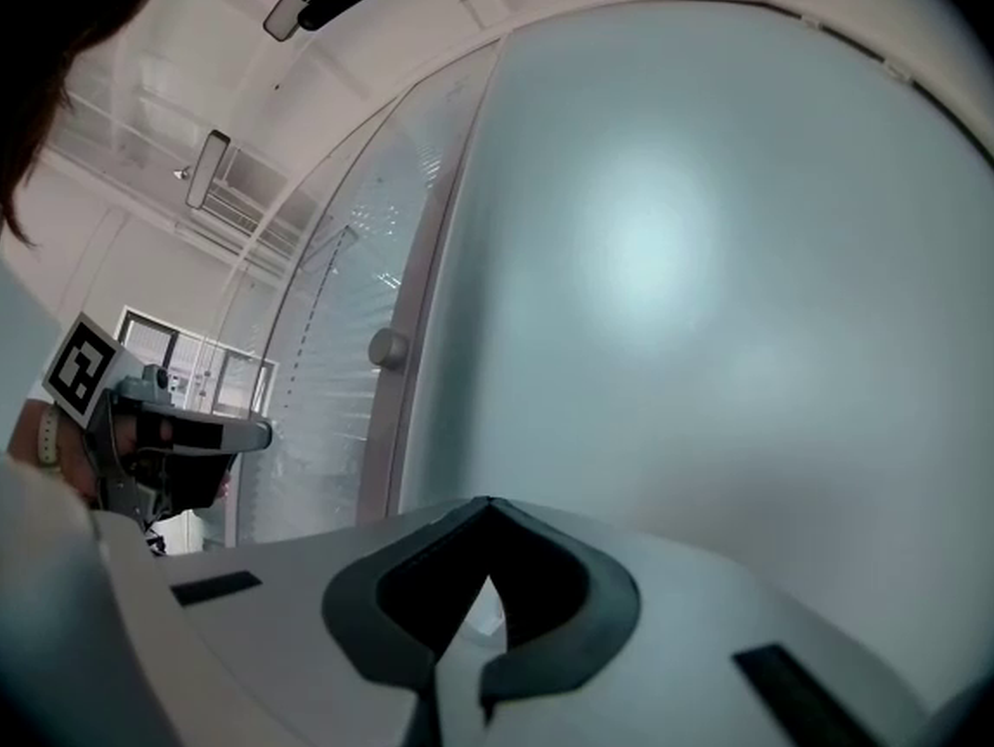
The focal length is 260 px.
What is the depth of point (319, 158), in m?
1.09
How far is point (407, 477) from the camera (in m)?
0.18
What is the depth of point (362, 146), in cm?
59.0
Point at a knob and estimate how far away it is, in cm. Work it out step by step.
Position in the image: (388, 347)
Endpoints: (388, 328), (388, 371)
Size in the image = 371 - 328 = 43 px
Physical size ~ 3.4 cm
Distance = focal length * physical size / size in the image = 260 * 3.4 / 43 = 20.6 cm
